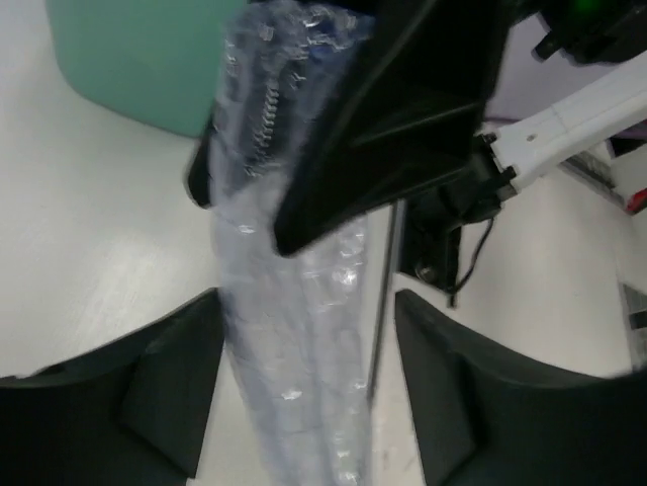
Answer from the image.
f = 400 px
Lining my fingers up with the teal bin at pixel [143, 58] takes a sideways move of 15.7 cm to the left.
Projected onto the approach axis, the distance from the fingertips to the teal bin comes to 27.2 cm.
